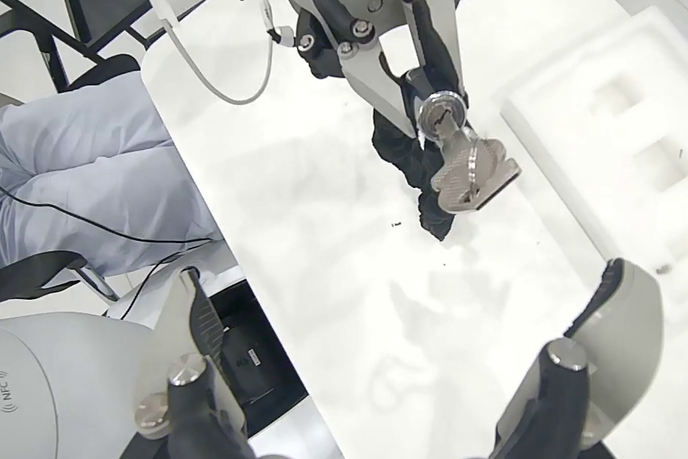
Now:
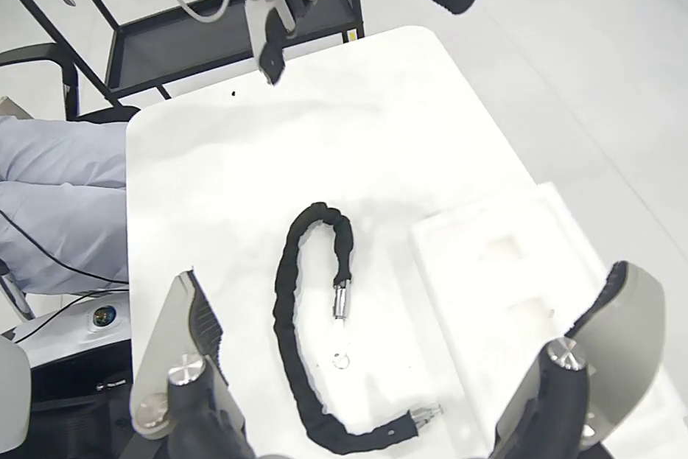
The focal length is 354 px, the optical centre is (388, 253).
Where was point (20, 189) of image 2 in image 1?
[58, 178]
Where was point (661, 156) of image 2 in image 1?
out of view
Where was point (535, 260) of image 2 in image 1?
[651, 99]
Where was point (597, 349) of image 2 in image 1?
on the gripper
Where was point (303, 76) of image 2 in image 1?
out of view
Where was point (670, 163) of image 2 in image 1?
out of view
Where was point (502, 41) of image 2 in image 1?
out of view
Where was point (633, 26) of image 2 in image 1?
out of view
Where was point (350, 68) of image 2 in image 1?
out of view
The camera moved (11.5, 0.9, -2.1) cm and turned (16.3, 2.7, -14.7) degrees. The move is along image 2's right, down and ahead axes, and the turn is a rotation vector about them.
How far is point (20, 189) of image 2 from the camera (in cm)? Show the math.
Match in image 1: (58, 178)
Lens distortion: too large to triangulate
Depth by eye ~ 63.8 cm
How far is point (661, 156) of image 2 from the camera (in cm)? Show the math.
Match in image 1: out of view, so can't triangulate
Depth by eye ~ 127.4 cm
